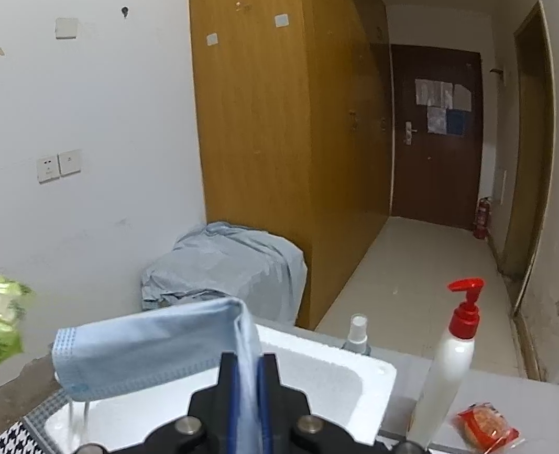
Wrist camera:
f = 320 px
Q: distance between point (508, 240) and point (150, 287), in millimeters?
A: Best guess: 2589 millimeters.
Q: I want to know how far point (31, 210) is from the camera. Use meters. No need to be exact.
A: Approximately 0.82 meters.
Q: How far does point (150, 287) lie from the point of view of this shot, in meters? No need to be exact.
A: Roughly 1.20 meters from the viewpoint.
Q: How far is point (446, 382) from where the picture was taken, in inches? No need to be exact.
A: I'd say 9 inches.
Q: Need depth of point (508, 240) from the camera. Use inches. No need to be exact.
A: Roughly 84 inches from the viewpoint.
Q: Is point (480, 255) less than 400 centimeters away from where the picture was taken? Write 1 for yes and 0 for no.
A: 1
